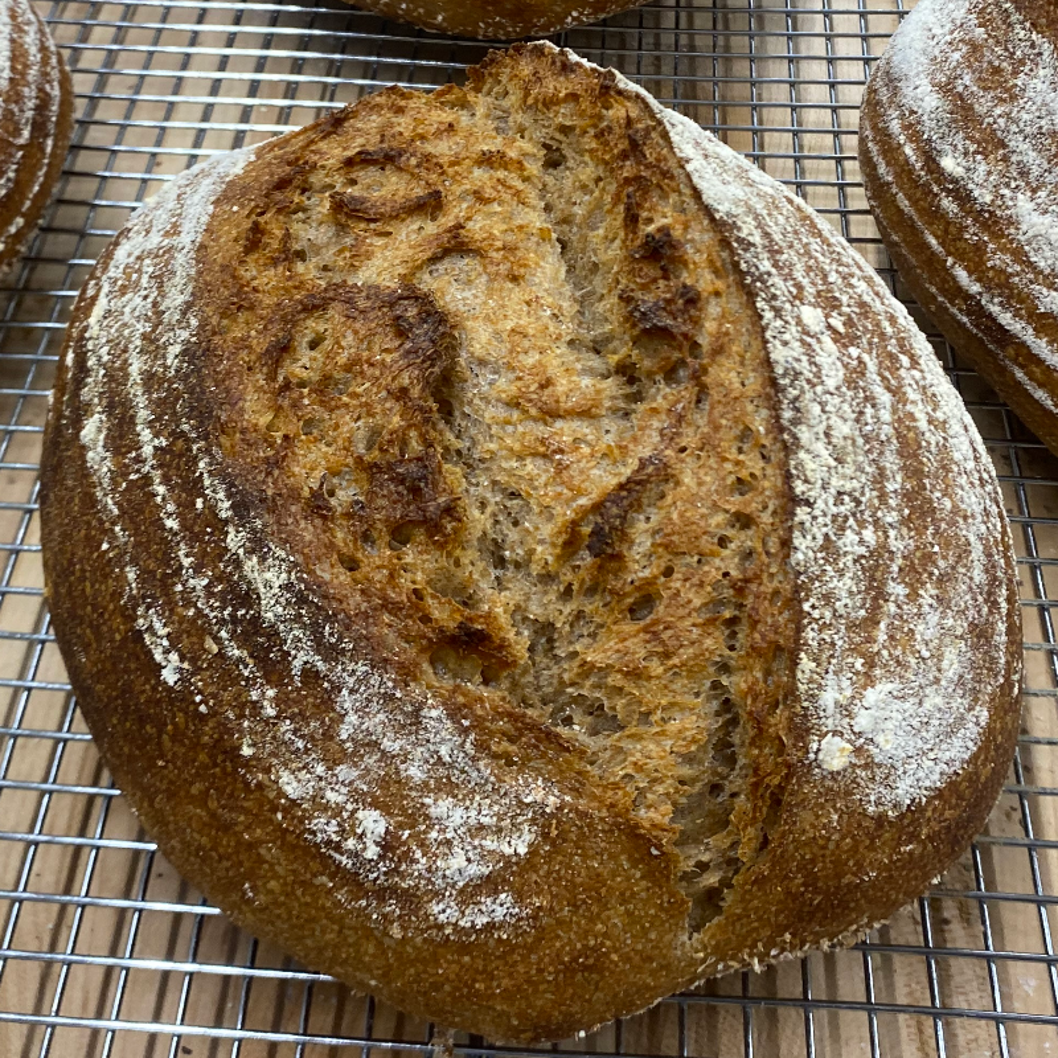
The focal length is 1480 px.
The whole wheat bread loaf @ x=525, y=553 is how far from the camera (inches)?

13.2 inches

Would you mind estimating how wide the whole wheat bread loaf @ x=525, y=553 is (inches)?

8.1 inches

